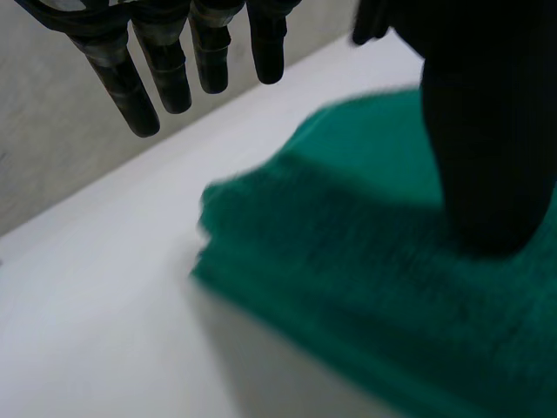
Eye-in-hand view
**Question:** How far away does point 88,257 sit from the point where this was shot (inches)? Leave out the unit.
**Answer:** 12.7

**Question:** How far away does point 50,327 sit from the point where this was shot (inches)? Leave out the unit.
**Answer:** 9.9

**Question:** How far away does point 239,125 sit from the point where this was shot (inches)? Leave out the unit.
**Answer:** 18.9

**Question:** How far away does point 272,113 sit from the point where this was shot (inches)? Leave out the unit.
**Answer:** 18.0

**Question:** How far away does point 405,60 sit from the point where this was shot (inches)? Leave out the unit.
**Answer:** 16.1

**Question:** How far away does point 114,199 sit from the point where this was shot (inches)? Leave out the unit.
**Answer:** 17.4

